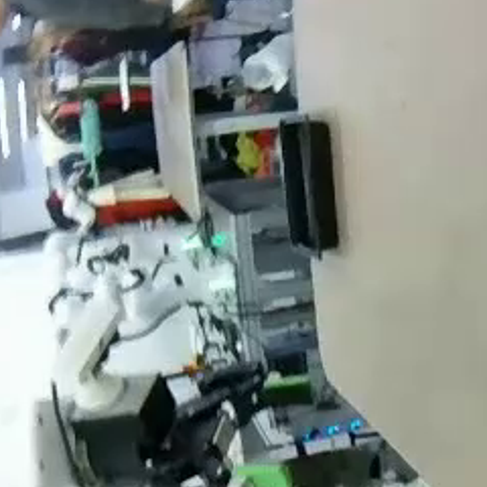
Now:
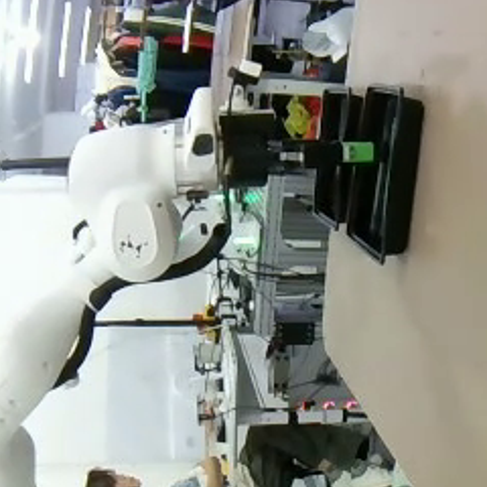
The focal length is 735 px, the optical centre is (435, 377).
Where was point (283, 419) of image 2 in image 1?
[291, 453]
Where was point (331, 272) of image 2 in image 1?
[319, 302]
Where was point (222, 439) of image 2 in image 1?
[232, 482]
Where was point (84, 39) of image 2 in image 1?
[22, 114]
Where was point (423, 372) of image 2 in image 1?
[436, 387]
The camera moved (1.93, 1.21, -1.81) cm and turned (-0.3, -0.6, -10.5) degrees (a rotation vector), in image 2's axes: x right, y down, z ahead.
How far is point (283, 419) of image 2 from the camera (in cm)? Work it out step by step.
In image 1: (291, 453)
Lens distortion: small
Without the rotation = (291, 453) rotated by (0.3, 0.6, 10.5) degrees = (288, 422)
Disparity in x = 288 − 283 = 5 px, too small to triangulate
Depth by eye ≈ 301.3 cm
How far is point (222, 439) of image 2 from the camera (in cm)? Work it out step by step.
In image 1: (232, 482)
Lens distortion: too large to triangulate
Depth by eye ≈ 277.0 cm
